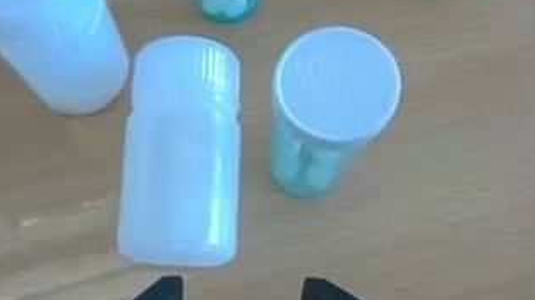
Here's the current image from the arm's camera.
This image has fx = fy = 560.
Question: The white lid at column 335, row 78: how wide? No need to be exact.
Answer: 3 cm.

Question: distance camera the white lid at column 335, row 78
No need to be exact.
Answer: 12 cm.

